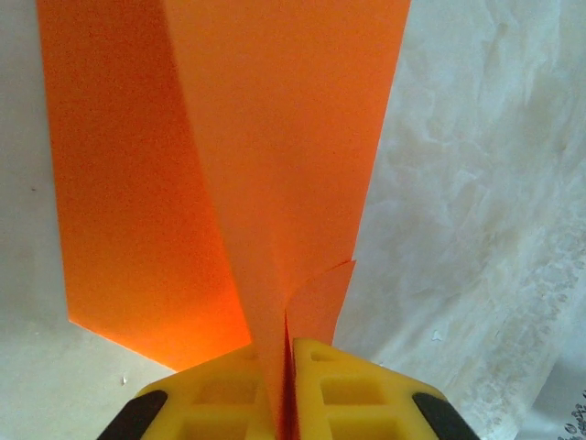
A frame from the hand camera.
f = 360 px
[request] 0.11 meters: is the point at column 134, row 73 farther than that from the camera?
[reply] nope
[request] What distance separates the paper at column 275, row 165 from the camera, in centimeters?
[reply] 10.6 centimeters
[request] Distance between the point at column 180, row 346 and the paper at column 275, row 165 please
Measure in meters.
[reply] 0.061 meters
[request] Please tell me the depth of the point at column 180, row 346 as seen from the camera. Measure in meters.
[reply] 0.108 meters
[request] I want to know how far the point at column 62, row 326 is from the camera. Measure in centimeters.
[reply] 8.7 centimeters
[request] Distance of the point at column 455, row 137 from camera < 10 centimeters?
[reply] nope
